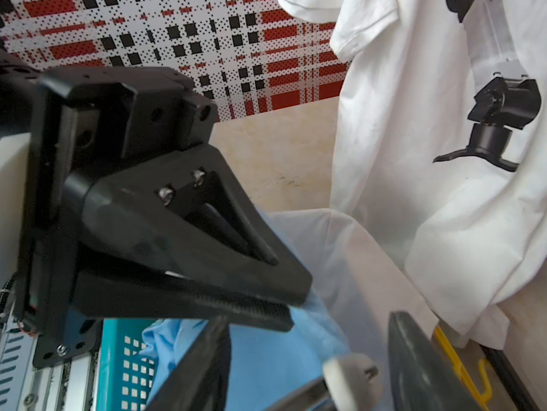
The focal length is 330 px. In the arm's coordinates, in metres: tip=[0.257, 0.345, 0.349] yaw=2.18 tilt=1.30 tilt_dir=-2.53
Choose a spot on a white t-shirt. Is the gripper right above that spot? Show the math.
White t-shirt: pixel (463, 219)
Spot straight below the gripper: below the image
Offset right in the image: about 0.193 m
Offset up in the image: about 0.218 m
Image right, in the arm's axes = (cos(yaw), sin(yaw)) = (cos(2.18), sin(2.18)) = (-0.572, 0.820)
Image up, in the arm's axes = (-sin(yaw), cos(yaw)) = (-0.820, -0.572)
Move = offset right * image right + offset up * image up = 0.193 * (-0.572, 0.820) + 0.218 * (-0.820, -0.572) = (-0.289, 0.034) m
Target = tip + move = (0.257, 0.345) + (-0.289, 0.034) = (-0.032, 0.379) m
Distance to move = sqrt((-0.289)^2 + 0.034^2) = 0.291 m
Lined up (within 0.02 m)? 0.291 >= 0.02, so no
